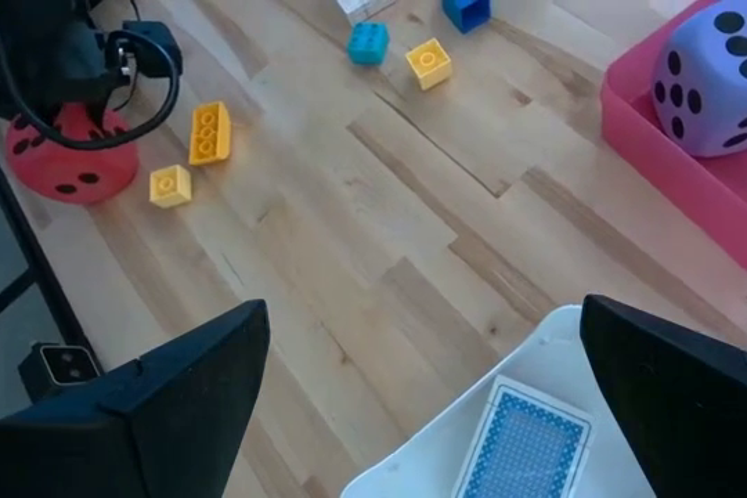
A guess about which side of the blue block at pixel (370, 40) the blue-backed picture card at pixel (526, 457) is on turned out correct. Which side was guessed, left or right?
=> right
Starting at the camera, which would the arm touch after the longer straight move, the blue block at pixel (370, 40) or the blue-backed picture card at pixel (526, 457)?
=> the blue block
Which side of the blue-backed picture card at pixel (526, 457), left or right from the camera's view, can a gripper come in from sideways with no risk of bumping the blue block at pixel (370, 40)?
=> right
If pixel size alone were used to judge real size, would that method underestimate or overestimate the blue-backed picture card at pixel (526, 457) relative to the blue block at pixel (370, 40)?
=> overestimate
